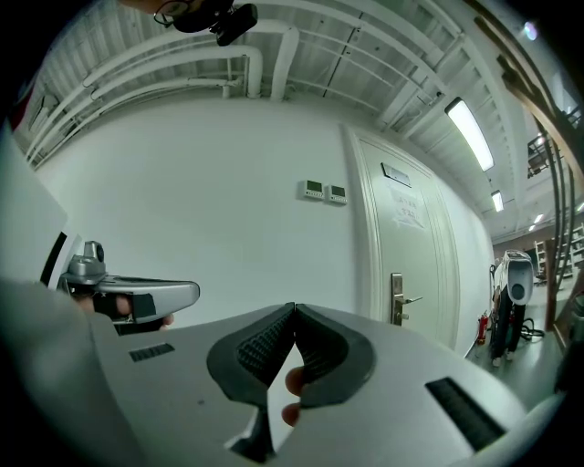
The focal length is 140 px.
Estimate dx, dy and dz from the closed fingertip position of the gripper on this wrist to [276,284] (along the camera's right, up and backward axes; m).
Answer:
(-0.055, -0.119, -0.340)

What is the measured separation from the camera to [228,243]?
1.470 feet

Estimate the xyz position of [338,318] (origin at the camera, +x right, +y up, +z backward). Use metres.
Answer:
(0.028, -0.054, -0.077)

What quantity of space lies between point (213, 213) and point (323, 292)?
49.7 centimetres

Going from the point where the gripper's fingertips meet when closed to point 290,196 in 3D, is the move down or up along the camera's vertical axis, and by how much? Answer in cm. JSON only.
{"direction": "up", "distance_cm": 20.2}

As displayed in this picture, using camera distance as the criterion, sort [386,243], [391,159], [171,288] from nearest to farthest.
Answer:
[171,288], [386,243], [391,159]

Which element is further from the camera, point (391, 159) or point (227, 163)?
point (391, 159)

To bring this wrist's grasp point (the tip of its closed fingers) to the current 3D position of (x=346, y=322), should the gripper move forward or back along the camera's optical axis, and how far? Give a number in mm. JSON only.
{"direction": "back", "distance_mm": 36}

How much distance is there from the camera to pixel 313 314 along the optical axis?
0.282 feet

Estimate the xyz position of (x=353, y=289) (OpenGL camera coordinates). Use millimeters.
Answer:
(237, -228, -509)

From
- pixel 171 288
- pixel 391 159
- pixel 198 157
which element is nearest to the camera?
pixel 171 288

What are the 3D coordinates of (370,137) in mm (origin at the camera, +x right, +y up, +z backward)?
(602, 756, -880)

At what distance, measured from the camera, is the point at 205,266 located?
1.339 feet

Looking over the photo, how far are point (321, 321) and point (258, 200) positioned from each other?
503 mm

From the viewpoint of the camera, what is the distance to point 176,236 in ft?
1.338

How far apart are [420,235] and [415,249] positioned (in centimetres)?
13.2

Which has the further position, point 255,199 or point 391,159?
point 391,159

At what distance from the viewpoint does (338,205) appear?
1.973 ft

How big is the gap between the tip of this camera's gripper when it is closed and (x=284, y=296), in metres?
0.373

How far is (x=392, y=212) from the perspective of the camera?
70.4cm

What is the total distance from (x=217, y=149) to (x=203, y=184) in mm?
208

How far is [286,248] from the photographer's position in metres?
0.490

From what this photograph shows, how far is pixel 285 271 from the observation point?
0.466 metres

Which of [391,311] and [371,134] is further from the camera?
[371,134]

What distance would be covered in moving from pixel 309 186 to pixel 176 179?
57.9cm

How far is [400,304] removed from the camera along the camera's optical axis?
0.549 meters

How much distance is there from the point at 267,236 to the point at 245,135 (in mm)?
547
